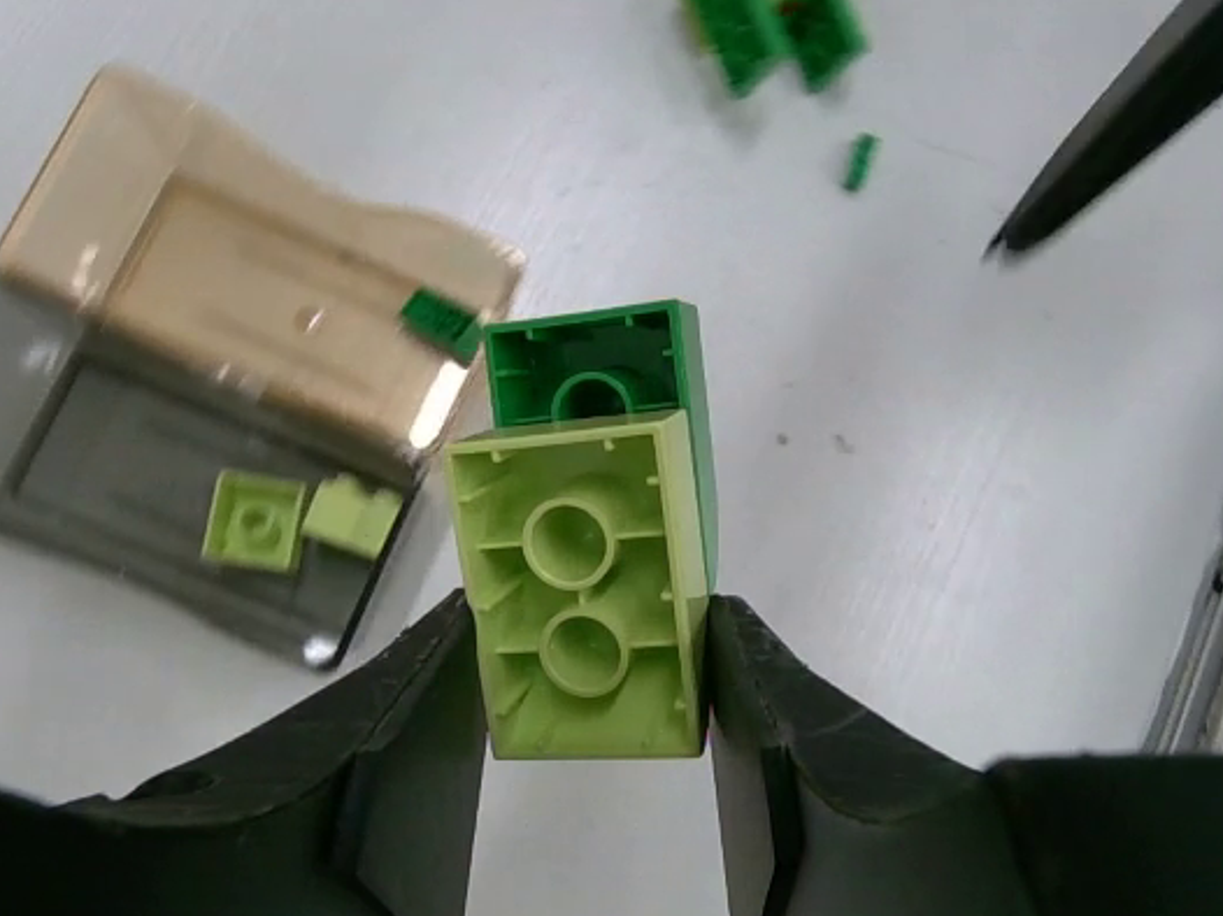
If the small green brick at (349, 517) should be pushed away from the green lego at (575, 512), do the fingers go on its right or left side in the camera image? right
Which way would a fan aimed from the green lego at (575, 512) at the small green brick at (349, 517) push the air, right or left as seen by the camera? left
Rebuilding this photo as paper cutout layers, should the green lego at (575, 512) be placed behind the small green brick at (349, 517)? no
